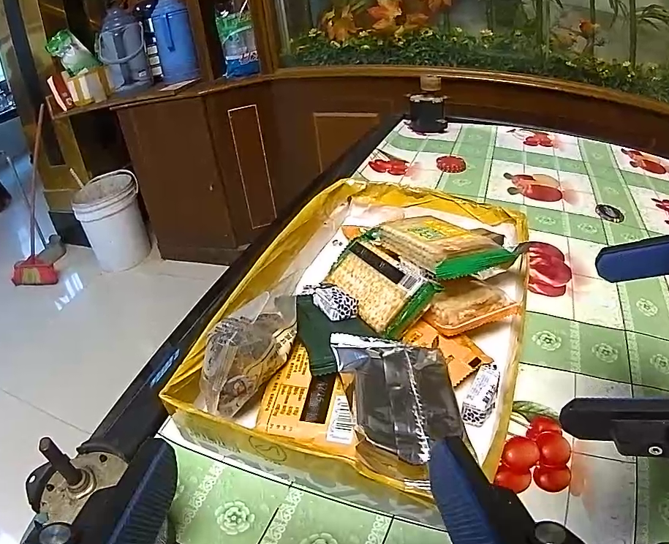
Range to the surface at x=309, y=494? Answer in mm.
221
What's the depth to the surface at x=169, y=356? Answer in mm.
319
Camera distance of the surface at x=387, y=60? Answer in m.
1.322
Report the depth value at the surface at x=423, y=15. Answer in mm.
1221
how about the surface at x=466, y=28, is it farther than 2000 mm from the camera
No
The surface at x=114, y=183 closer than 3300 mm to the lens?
Yes
